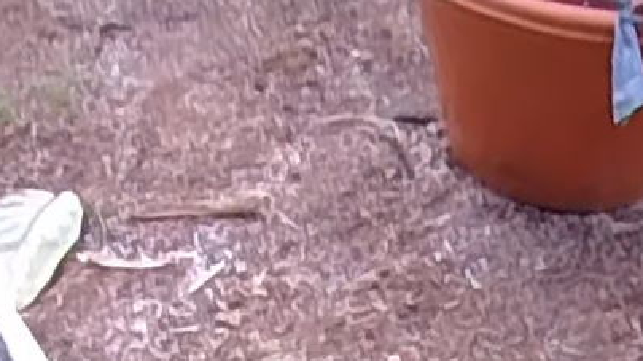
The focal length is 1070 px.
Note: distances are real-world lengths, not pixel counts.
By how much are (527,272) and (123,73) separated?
1.113 feet

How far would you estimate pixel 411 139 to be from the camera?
0.765 m

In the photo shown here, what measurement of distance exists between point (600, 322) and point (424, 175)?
155mm

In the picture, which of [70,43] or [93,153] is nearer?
[93,153]

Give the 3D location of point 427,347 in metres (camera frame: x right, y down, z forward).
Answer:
(0.060, 0.096, 0.620)

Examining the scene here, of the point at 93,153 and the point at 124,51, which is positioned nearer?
the point at 93,153

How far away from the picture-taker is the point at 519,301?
0.652 meters

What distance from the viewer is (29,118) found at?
30.20 inches

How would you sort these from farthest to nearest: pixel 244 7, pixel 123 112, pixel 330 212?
pixel 244 7
pixel 123 112
pixel 330 212

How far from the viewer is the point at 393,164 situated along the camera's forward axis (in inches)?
29.07

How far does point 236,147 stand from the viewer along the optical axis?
2.448ft

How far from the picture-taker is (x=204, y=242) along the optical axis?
672mm

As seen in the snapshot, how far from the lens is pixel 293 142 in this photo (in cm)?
75.6

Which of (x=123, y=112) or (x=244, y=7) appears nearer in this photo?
(x=123, y=112)

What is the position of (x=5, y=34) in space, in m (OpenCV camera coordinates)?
(-0.256, -0.120, 0.859)

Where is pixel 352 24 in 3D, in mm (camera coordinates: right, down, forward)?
(23, -124, 881)

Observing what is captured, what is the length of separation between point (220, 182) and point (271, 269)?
0.089 metres

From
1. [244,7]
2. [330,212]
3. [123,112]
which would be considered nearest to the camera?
[330,212]

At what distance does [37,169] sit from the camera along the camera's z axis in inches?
28.88

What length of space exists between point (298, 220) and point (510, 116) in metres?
0.156

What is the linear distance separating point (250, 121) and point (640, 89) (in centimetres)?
30.4

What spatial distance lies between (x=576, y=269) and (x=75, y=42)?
42.9 centimetres

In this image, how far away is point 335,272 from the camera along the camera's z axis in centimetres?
65.7
